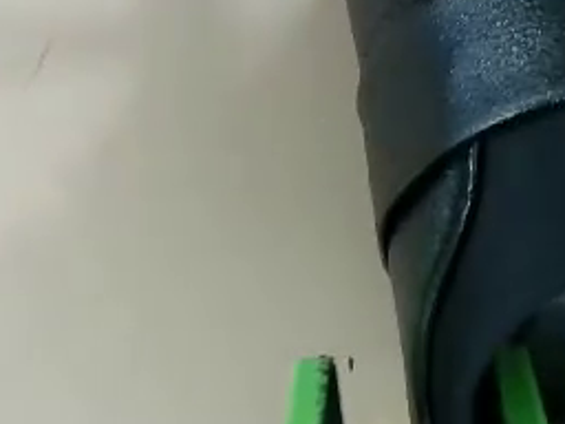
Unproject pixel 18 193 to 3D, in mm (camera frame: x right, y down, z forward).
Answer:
(-61, -4, 178)

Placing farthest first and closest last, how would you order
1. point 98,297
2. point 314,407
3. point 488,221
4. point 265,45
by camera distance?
point 98,297, point 265,45, point 314,407, point 488,221

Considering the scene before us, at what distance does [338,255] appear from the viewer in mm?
185

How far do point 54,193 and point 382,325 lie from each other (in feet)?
0.276

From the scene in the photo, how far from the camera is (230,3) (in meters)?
0.163

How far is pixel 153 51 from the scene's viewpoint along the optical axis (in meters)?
0.167

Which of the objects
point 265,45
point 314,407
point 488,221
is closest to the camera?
point 488,221

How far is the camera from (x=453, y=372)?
9.6 centimetres

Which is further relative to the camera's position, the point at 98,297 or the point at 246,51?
the point at 98,297

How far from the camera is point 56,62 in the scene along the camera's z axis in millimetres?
167

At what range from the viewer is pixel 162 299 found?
18.9 cm

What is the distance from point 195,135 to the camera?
0.570ft

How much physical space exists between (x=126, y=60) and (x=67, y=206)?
3.7cm

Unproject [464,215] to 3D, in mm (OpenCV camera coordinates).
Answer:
(21, 0, 91)

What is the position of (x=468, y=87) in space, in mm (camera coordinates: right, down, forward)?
(22, -15, 91)

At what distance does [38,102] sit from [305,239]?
68mm

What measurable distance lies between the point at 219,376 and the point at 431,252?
0.113 meters

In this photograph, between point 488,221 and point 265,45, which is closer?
point 488,221

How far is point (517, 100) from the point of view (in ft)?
0.286

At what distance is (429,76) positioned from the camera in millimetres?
97

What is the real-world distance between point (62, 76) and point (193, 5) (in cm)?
3.3

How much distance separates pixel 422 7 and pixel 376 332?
110 mm
